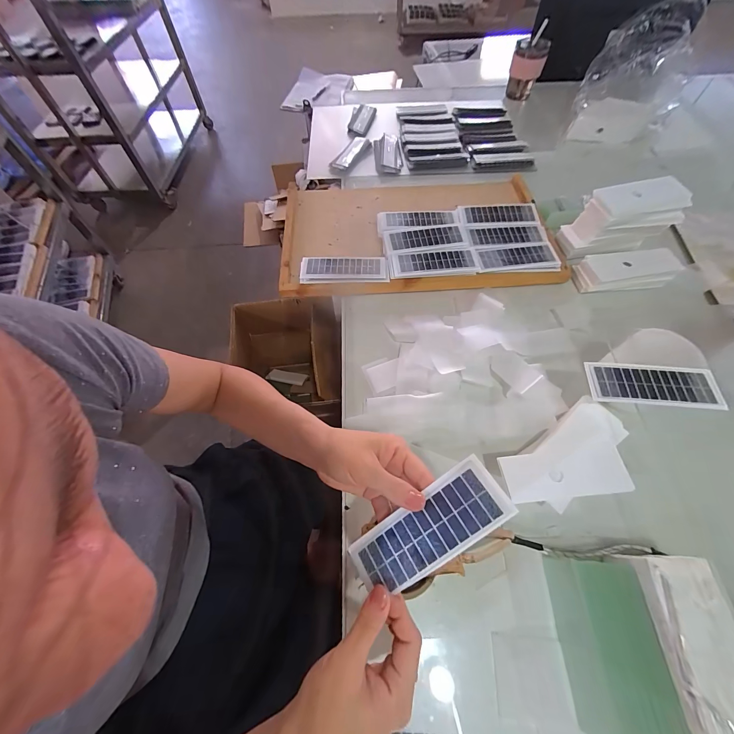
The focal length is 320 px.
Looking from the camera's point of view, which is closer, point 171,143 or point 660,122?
point 660,122

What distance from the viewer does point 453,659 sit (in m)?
0.330

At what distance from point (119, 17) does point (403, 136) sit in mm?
1824

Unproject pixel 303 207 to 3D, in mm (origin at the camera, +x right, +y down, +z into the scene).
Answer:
(-132, -333, 674)

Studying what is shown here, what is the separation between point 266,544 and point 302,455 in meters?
0.209

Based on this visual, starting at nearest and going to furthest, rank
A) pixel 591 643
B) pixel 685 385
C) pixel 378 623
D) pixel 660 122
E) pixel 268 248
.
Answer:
pixel 378 623, pixel 591 643, pixel 685 385, pixel 660 122, pixel 268 248

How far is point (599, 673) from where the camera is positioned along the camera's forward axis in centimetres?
30.3

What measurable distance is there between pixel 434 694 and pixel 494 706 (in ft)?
0.190

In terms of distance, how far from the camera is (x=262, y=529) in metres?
0.451

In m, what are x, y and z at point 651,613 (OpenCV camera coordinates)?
(0.265, 0.229, 0.299)

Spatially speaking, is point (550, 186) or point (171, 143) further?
point (171, 143)

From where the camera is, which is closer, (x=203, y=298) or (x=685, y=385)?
(x=685, y=385)

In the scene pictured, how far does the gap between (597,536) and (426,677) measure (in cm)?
24.6

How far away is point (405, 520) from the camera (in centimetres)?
27.3

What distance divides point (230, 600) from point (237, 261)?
1.666m

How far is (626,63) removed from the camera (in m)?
0.854

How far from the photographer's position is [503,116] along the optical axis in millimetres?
875

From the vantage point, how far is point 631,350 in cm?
43.0

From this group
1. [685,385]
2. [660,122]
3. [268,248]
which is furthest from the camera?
[268,248]

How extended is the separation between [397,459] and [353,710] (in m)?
0.173

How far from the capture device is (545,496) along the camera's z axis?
1.202 ft

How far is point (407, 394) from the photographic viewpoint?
0.453m

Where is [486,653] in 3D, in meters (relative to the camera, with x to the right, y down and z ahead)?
(0.122, 0.293, 0.330)
